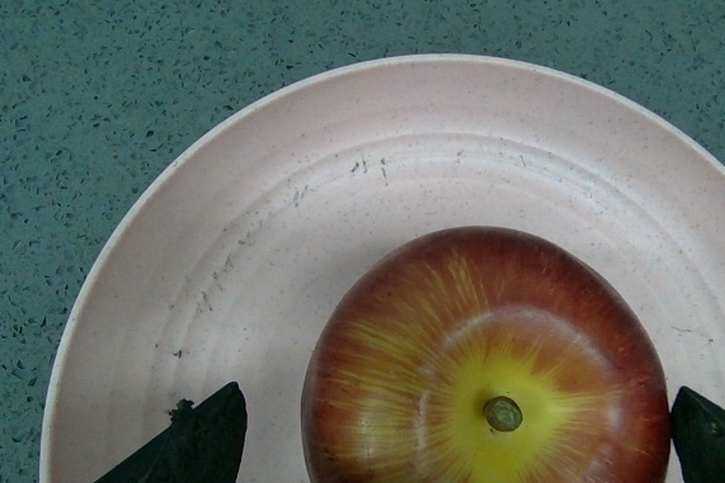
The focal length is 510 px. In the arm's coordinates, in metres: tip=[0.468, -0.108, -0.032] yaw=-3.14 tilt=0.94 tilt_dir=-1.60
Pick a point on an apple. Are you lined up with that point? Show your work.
Apple: at (486, 406)
Going straight down, the gripper lands at: (457, 403)
Offset right in the picture ≈ 0.003 m
Offset up in the picture ≈ -0.004 m
Picture right, in the arm's axes = (cos(yaw), sin(yaw)) = (cos(-3.14), sin(-3.14)) = (-1.000, -0.002)
Picture up, in the arm's axes = (-sin(yaw), cos(yaw)) = (0.002, -1.000)
Move = offset right × picture right + offset up × picture up = 0.003 × (-1.000, -0.002) + (-0.004) × (0.002, -1.000) = (-0.003, 0.004) m
New position = tip + move = (0.468, -0.108) + (-0.003, 0.004) = (0.465, -0.104) m
Length of the move = √((-0.003)² + 0.004²) = 0.005 m
Lined up (within 0.02 m)? 0.005 < 0.02, so yes
